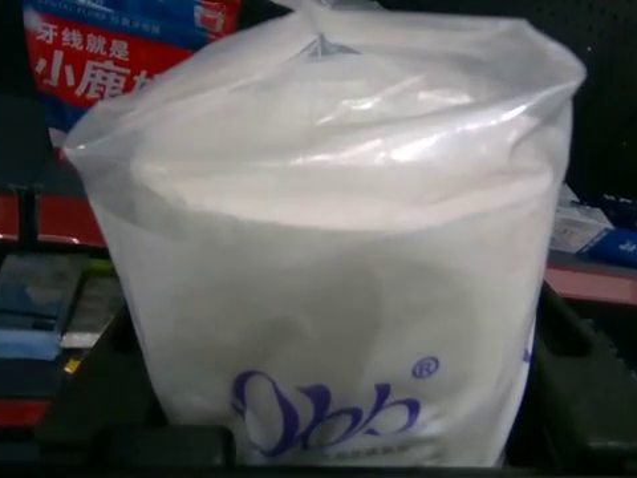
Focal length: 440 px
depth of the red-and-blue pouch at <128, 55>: 32.8 cm
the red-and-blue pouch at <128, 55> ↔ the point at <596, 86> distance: 76.8 cm
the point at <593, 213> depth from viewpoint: 57.5 cm
